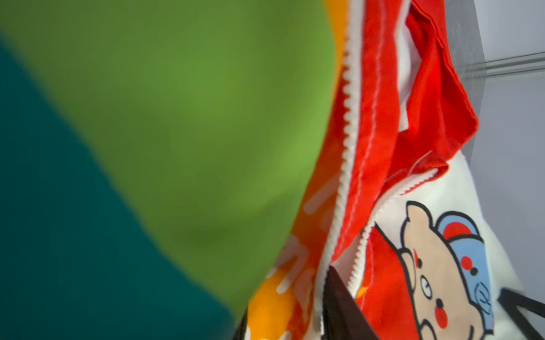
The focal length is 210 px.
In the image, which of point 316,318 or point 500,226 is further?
point 500,226

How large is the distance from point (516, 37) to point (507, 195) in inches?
12.85

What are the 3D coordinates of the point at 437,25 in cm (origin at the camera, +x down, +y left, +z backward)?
(-11.2, -13.6, -16.3)

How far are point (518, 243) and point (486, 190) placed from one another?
114mm

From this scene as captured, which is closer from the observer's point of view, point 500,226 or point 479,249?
point 479,249

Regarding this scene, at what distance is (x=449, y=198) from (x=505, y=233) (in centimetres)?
46.3

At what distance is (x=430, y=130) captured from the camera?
154 millimetres

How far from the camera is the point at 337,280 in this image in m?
0.08

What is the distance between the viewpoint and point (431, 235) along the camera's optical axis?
0.572 feet

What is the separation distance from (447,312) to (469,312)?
0.03 metres

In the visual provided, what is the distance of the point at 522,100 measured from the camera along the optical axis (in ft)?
1.53

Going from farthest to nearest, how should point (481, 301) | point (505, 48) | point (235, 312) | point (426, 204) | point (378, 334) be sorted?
point (505, 48)
point (481, 301)
point (426, 204)
point (378, 334)
point (235, 312)

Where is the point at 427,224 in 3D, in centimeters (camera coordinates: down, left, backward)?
(4.3, -13.0, -17.2)

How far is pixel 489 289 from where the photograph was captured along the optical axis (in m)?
0.20

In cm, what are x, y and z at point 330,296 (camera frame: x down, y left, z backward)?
(4.2, -2.1, -7.7)

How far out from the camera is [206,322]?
0.09 metres

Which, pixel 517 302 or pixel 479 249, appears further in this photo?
pixel 517 302

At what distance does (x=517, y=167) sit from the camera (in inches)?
17.93

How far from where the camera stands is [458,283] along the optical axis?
0.18 m

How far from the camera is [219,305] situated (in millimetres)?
95

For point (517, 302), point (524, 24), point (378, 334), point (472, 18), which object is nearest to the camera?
point (378, 334)

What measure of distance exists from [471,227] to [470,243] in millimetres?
14

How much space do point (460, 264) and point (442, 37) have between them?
0.19 m
